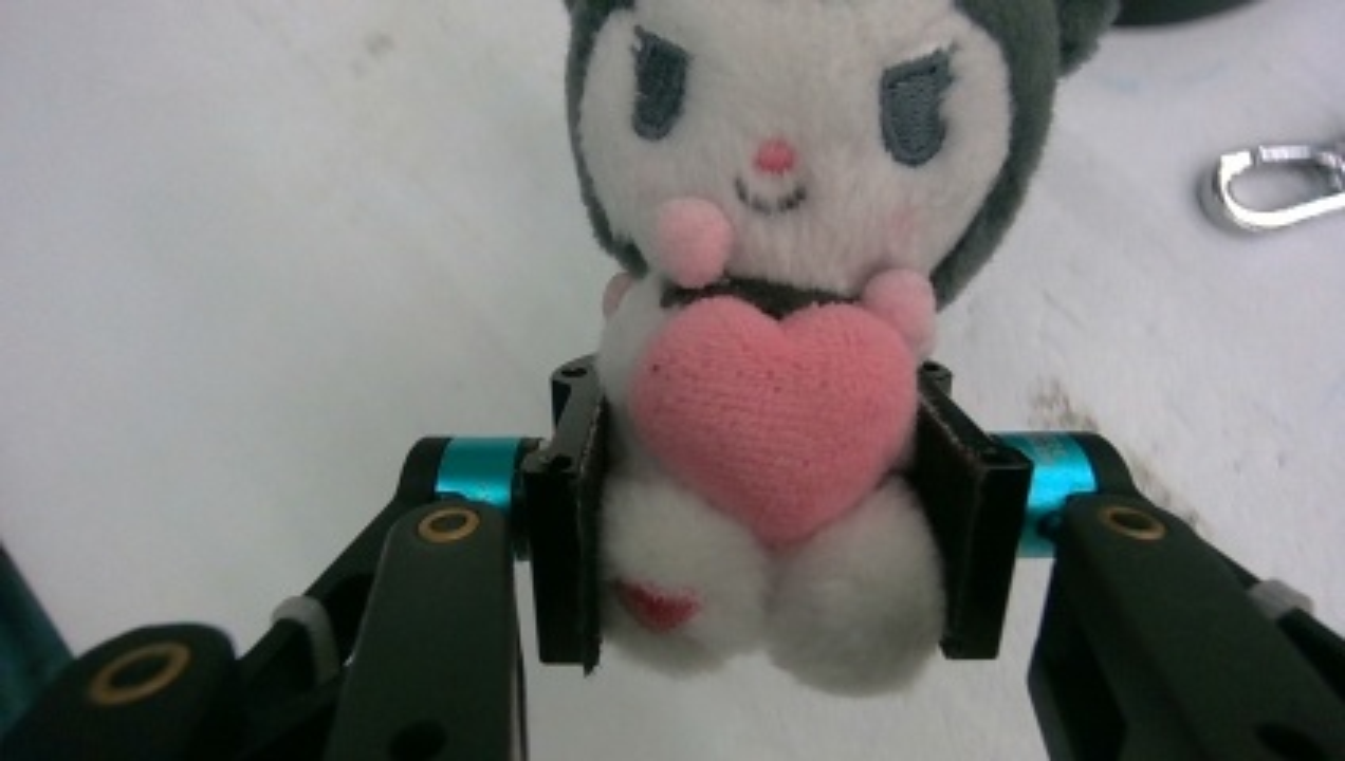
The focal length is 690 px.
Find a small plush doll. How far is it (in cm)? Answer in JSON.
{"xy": [810, 134], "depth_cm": 7.2}
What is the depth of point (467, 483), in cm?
8.0
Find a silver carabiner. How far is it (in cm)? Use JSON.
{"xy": [1229, 210], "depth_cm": 18.1}
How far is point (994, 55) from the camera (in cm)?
7.0
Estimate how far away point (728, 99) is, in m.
0.072
